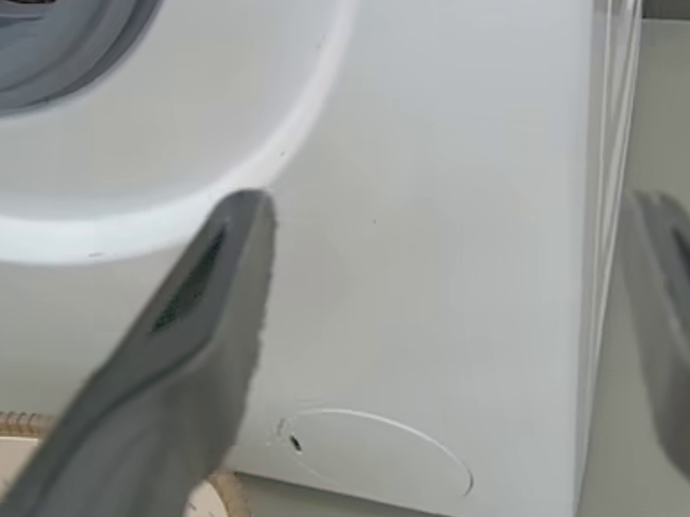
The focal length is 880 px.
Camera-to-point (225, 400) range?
Roughly 92 mm.
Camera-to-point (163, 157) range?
Roughly 390 mm.
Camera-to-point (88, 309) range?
Roughly 473 mm.
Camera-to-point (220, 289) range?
Roughly 94 mm.
